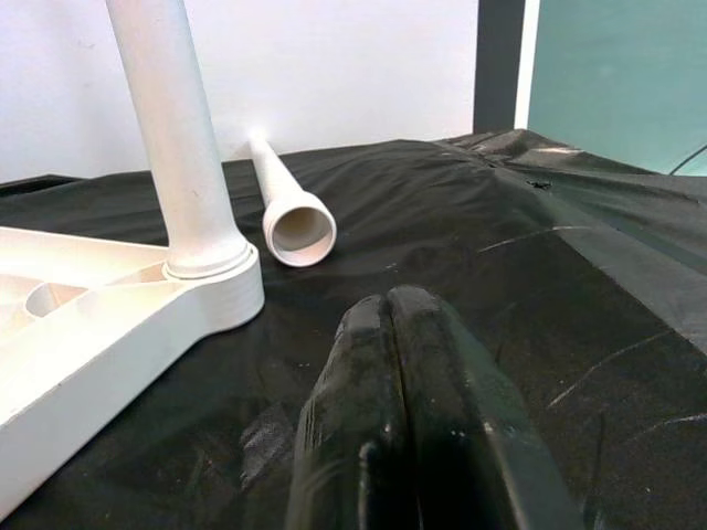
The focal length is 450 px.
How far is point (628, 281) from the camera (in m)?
0.281
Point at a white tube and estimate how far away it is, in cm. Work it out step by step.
Position in the image: (207, 245)
Edges: (144, 141), (212, 126)
Apparent span = √((212 - 144)² + (141 - 126)²) = 70 px
True span ≈ 3.4 cm
Distance = focal length × true span / apparent span = 450 × 3.4 / 70 = 21.9 cm
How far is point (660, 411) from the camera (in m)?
0.190
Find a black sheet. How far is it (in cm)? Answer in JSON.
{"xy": [566, 253], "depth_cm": 31.4}
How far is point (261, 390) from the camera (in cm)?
21.2
